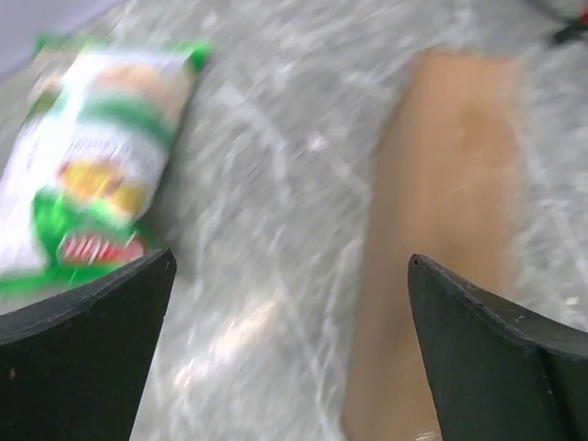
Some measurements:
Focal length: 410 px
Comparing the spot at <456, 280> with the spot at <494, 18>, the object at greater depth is the spot at <494, 18>.
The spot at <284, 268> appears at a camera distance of 0.407 meters.
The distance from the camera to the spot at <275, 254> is 0.411 meters.
